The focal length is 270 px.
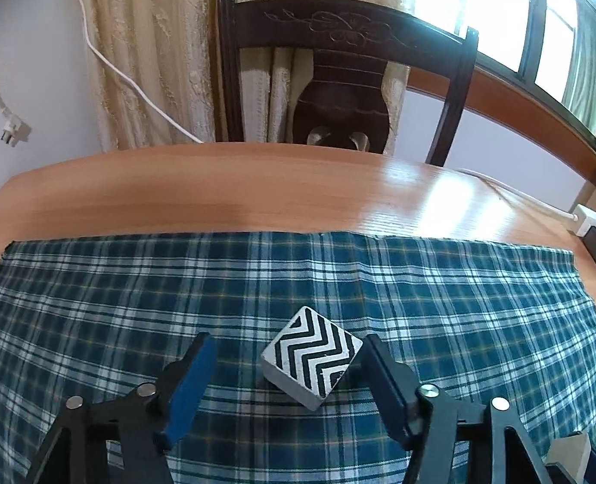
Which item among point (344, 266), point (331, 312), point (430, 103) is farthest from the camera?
point (430, 103)

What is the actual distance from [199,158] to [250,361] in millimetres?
217

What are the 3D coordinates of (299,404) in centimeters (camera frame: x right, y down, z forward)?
(0.1, 7.3, 10.3)

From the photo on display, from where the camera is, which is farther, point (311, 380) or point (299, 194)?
point (299, 194)

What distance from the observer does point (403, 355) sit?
0.123 meters

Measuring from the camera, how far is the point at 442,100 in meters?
0.495

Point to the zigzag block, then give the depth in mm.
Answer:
(312, 357), 97 mm

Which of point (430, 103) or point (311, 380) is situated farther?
point (430, 103)

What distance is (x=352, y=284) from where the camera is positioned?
15.1 cm

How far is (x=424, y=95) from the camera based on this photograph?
1.634 feet

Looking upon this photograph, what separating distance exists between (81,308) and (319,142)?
15.99 inches

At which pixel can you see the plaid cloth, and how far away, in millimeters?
(114,303), 129 millimeters

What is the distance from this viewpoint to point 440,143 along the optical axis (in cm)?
37.3

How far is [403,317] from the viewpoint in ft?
0.454

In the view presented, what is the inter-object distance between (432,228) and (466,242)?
32 millimetres

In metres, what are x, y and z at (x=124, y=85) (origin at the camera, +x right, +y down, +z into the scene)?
(-0.371, -0.359, 0.414)

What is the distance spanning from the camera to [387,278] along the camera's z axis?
6.15 inches

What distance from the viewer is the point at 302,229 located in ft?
0.607

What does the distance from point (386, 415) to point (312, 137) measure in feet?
1.375
